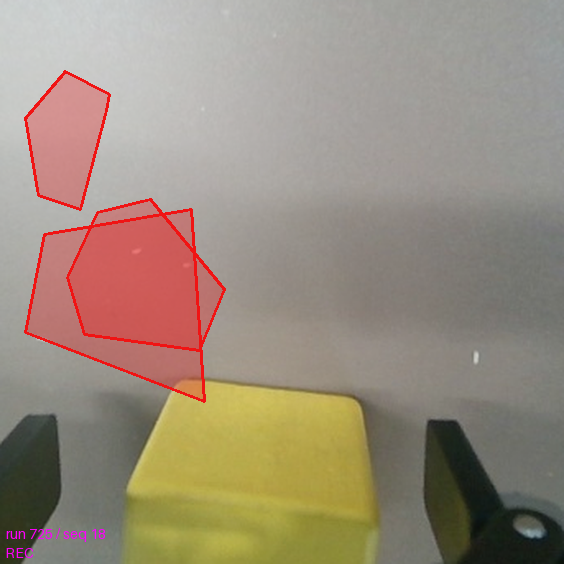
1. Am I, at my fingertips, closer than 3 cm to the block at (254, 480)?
no
